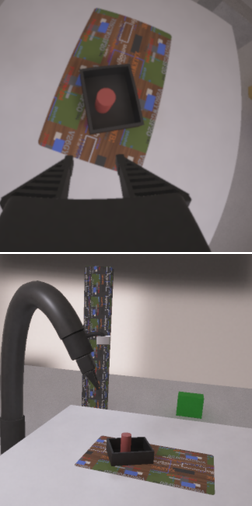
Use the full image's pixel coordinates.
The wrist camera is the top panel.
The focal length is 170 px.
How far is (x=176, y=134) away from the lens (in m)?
0.369

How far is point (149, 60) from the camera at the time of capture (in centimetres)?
37.6

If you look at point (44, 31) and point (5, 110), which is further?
point (44, 31)

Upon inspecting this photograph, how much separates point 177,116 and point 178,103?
30 millimetres

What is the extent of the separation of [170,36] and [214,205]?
47.2 centimetres

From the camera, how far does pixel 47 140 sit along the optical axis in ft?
0.982

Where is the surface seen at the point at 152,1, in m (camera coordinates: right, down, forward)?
(0.102, -0.380, 0.414)

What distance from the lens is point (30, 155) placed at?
28.7 cm

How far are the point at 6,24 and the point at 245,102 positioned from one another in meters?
2.009

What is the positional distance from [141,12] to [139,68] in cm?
18.9

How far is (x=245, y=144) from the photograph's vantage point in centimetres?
142.3

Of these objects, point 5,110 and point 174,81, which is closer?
point 5,110

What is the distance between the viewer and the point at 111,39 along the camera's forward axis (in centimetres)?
36.0

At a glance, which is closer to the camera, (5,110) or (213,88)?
(5,110)

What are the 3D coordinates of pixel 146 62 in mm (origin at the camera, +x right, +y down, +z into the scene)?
(53, -149, 373)

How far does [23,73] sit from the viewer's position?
0.301m

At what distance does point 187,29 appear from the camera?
42.9 centimetres
